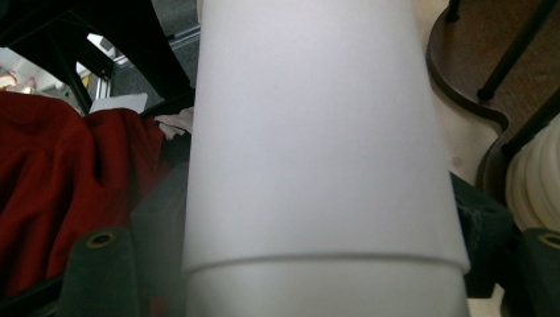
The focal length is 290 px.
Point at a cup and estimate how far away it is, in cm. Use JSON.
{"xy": [320, 152], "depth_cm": 5.7}
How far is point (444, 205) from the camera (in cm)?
6.2
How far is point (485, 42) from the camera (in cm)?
18.5
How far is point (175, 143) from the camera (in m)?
0.329
